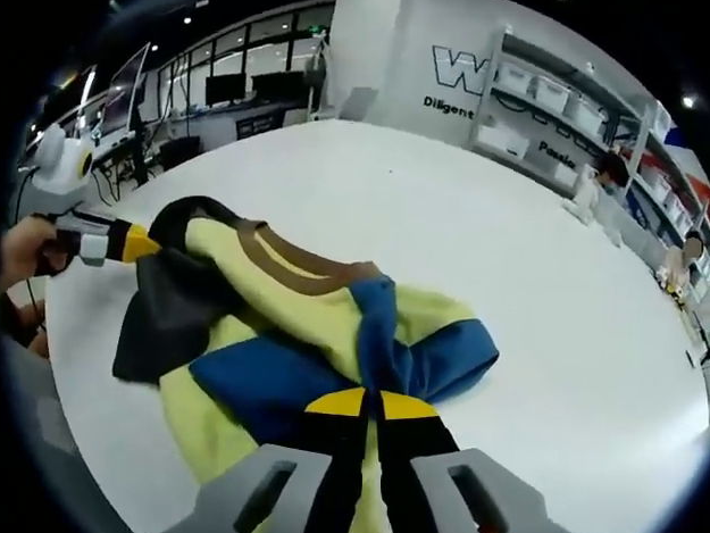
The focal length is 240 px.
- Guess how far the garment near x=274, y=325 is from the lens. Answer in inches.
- Approximately 5.9 inches.
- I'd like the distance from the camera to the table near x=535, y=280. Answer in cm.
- Close to 24.4 centimetres.
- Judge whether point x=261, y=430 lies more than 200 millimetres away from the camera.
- No
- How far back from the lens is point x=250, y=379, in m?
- I'd say 0.109 metres.
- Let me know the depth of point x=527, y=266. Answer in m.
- Somewhere near 0.263 metres.
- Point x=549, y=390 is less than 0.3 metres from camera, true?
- Yes
